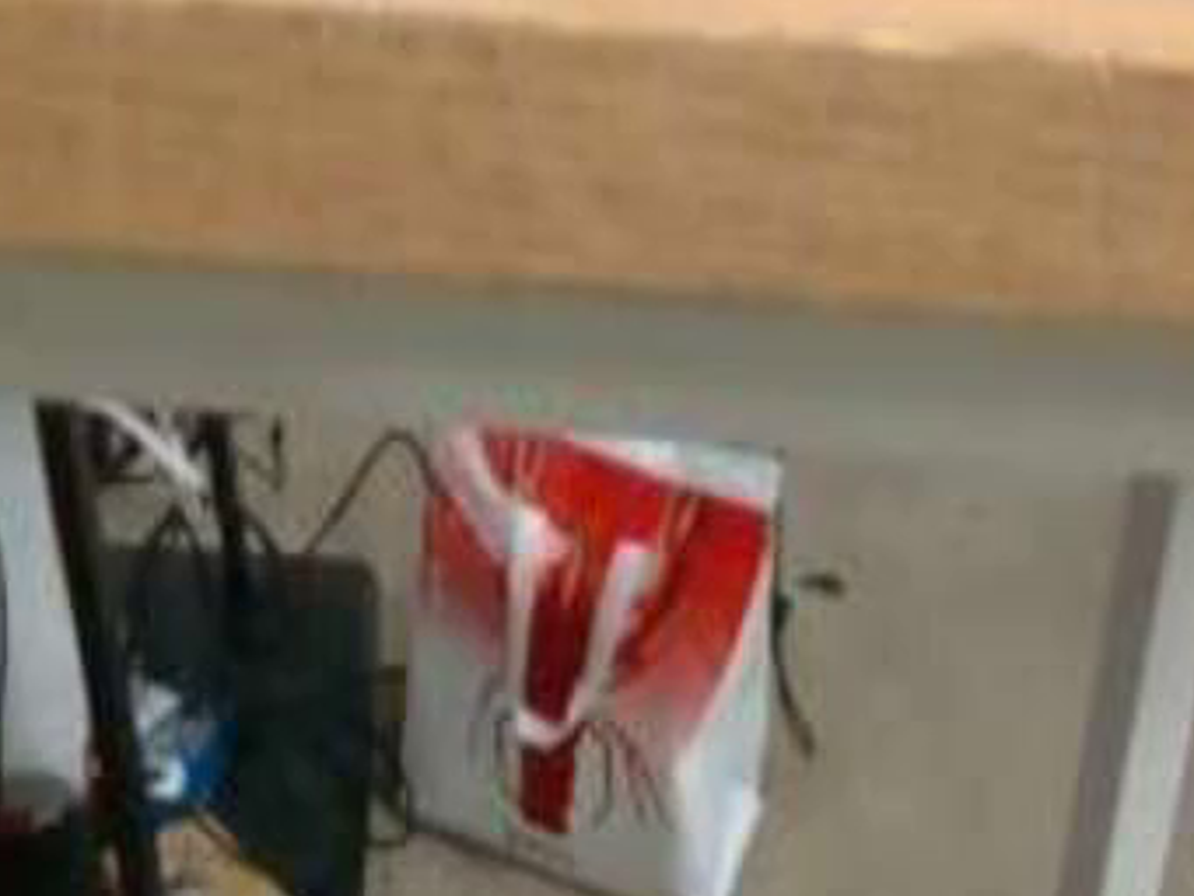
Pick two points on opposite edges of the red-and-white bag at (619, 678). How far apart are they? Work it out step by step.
Actual span ≈ 30.1 cm
Edge pixels: (409, 656), (768, 695)
Span in pixels = sqrt((768 - 409)^2 + (695 - 656)^2) = 361 px
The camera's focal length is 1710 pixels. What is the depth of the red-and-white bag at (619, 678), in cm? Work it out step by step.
Depth = focal length * actual span / span in pixels = 1710 * 30.1 / 361 = 142.6 cm
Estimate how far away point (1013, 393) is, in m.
0.17
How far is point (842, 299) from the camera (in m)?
0.16
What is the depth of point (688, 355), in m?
0.17
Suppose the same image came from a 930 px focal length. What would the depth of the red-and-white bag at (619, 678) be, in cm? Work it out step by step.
Depth = focal length * actual span / span in pixels = 930 * 30.1 / 361 = 77.5 cm
